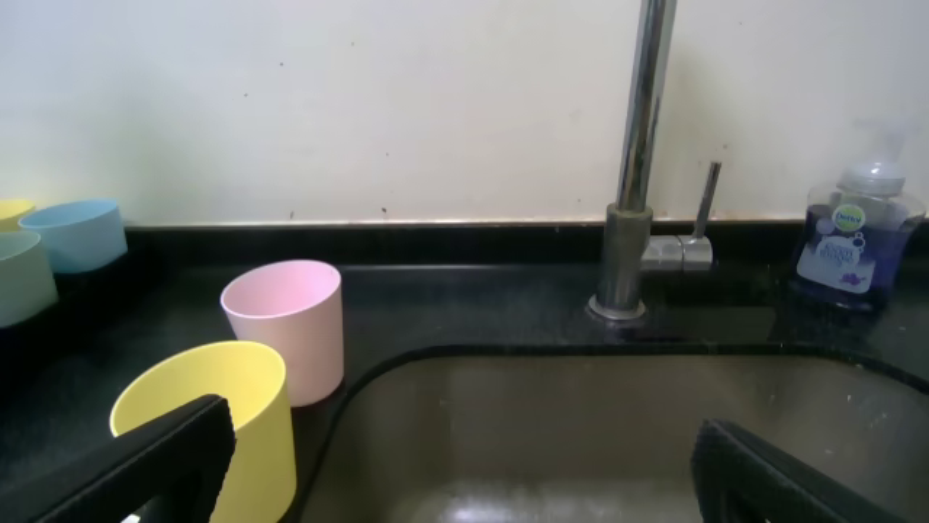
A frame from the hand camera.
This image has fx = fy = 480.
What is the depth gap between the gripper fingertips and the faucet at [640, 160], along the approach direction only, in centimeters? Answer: Close to 31.2 centimeters.
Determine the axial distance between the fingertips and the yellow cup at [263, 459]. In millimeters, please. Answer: 81 millimeters or so.
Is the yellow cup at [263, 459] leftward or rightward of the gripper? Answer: I'd say left.
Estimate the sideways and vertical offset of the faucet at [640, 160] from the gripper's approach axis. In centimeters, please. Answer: Aligning the claw with the faucet at [640, 160] in the tool frame takes 14.0 centimeters right and 3.4 centimeters down.
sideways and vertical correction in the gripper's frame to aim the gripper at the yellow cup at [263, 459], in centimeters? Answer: The gripper should go 9.7 centimeters left and 11.6 centimeters down.
